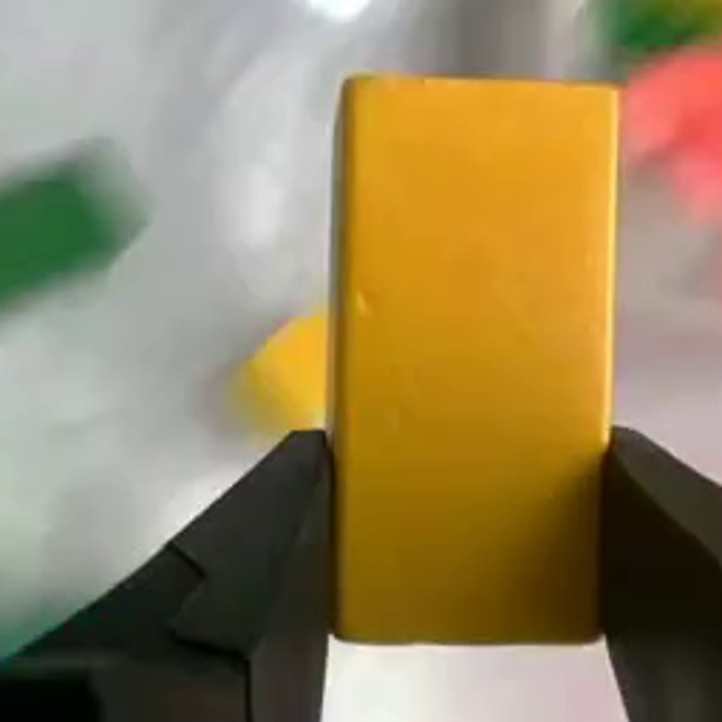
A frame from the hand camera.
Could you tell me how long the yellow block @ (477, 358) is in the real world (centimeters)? 6.1
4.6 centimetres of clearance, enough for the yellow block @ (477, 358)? yes
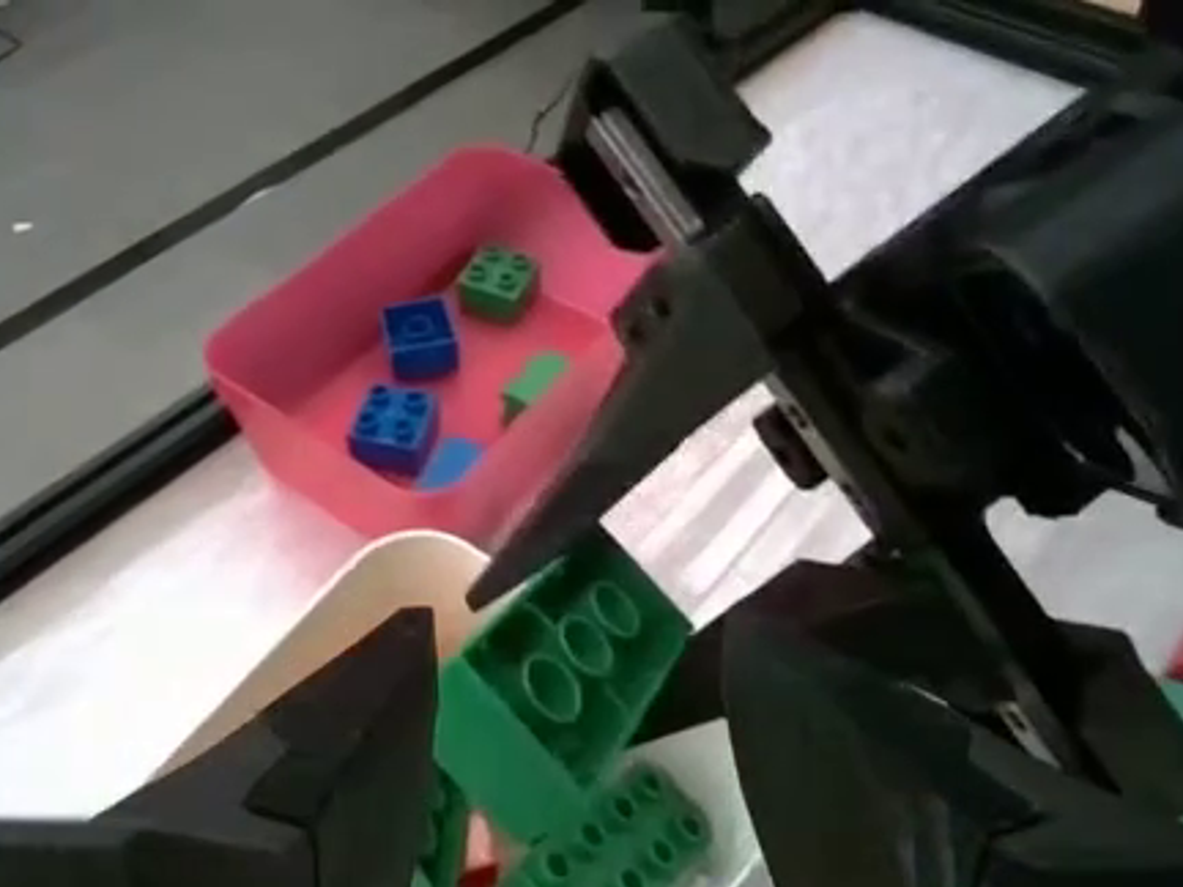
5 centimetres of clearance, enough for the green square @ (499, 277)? yes
